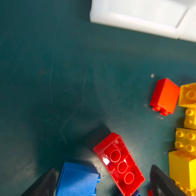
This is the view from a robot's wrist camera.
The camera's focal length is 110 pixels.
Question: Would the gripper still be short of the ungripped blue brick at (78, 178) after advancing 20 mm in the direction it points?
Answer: No

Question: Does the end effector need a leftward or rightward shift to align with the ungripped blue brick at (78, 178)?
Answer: Left

